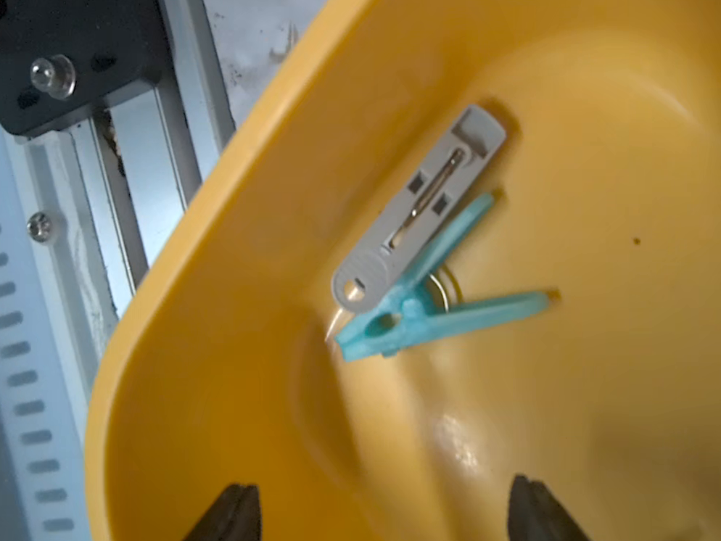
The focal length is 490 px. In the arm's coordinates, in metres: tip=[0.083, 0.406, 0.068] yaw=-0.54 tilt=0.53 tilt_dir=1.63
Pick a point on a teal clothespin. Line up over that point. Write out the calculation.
Teal clothespin: at (408, 321)
Spot straight below the gripper: (440, 418)
Error right in the picture ≈ -0.006 m
Error up in the picture ≈ 0.027 m
Picture right, in the arm's axes = (cos(yaw), sin(yaw)) = (cos(-0.54), sin(-0.54)) = (0.858, -0.514)
Picture up, in the arm's axes = (-sin(yaw), cos(yaw)) = (0.514, 0.858)
Move = error right * picture right + error up * picture up = -0.006 * (0.858, -0.514) + 0.027 * (0.514, 0.858) = (0.009, 0.026) m
Target = tip + move = (0.083, 0.406) + (0.009, 0.026) = (0.092, 0.432) m
Distance to move = sqrt(0.009^2 + 0.026^2) = 0.028 m
Lined up before moving (within 0.02 m)? 0.028 >= 0.02, so no
